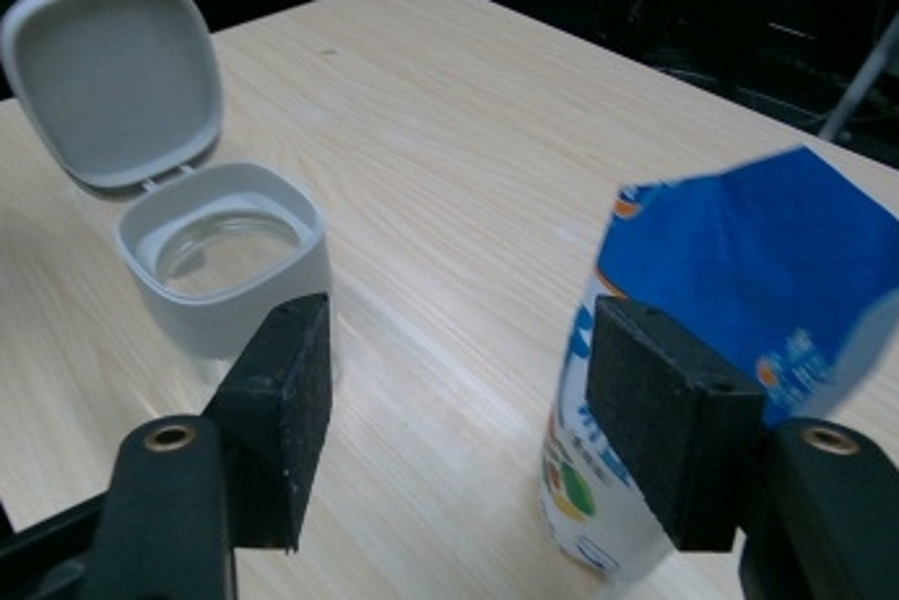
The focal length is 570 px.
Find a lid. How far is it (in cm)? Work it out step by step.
Position in the image: (105, 48)
Endpoints: (14, 89), (219, 89)
Apparent span = 219 - 14 = 205 px
Real span: about 7.6 cm
Depth = focal length * real span / apparent span = 570 * 7.6 / 205 = 21.1 cm
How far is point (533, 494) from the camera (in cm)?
26.1
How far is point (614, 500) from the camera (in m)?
0.172
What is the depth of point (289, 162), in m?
0.427
